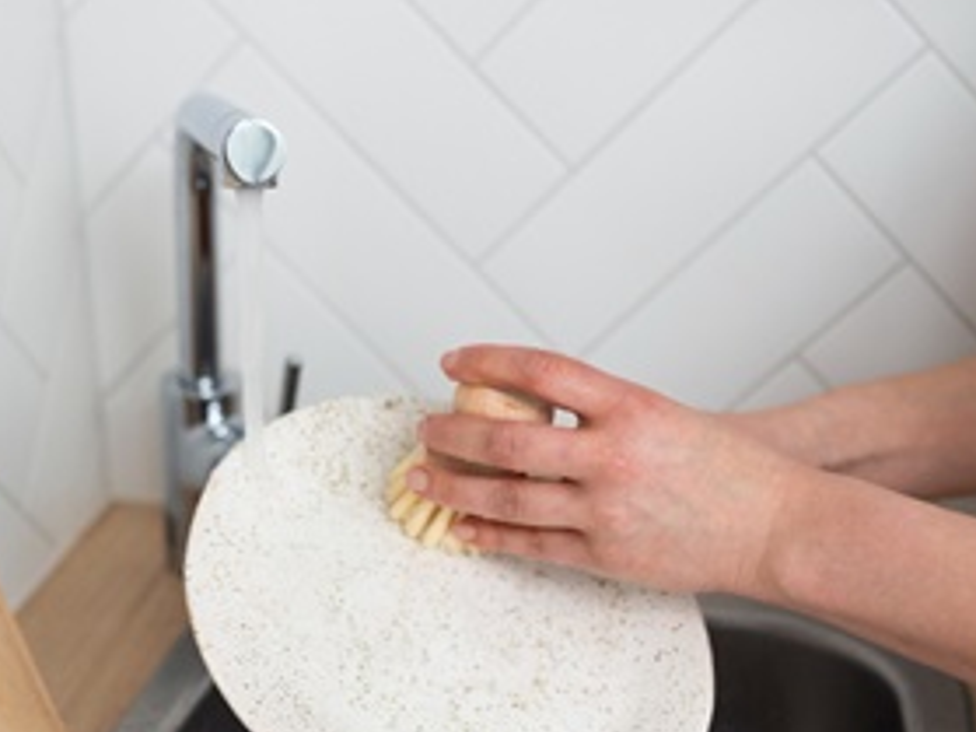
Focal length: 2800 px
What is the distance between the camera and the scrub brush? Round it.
4ft
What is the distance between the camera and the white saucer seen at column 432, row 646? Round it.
3ft
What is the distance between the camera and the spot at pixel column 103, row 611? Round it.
4ft
